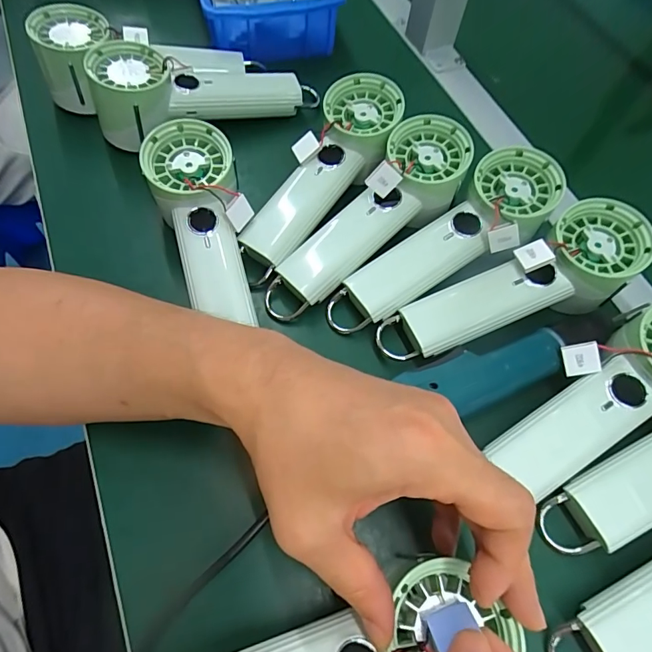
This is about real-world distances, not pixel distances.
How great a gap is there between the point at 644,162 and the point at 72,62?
4.311 feet

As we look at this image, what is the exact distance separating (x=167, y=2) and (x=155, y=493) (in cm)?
53.7

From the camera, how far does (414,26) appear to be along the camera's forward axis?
464 millimetres

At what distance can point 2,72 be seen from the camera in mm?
549

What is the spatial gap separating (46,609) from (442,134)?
481 millimetres

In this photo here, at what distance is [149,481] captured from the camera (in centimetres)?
27.0

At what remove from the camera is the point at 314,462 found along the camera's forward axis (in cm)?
17.3

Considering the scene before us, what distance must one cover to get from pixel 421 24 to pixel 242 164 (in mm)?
250

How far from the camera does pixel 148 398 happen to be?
22.0 cm

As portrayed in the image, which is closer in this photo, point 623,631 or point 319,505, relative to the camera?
point 319,505

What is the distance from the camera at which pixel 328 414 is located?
18.2cm

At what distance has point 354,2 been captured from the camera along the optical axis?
1.595 feet

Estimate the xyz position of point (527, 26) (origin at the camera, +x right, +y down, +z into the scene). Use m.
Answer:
(0.252, -0.375, 0.552)

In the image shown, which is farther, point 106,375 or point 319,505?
point 106,375

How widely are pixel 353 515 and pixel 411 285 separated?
176 millimetres

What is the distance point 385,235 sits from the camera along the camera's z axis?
0.327 metres

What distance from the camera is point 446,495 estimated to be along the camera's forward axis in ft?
0.540

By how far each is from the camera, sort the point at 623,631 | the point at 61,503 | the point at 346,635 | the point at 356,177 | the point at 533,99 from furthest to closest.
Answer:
the point at 533,99
the point at 61,503
the point at 356,177
the point at 623,631
the point at 346,635

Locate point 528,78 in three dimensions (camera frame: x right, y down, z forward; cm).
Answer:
(29.4, -35.9, 63.8)

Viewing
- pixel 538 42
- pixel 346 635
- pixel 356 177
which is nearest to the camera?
pixel 346 635

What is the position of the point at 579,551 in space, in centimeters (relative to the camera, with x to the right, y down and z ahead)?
(15.0, 13.4, 26.0)

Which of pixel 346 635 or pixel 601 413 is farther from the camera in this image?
pixel 601 413

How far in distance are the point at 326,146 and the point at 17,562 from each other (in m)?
0.426
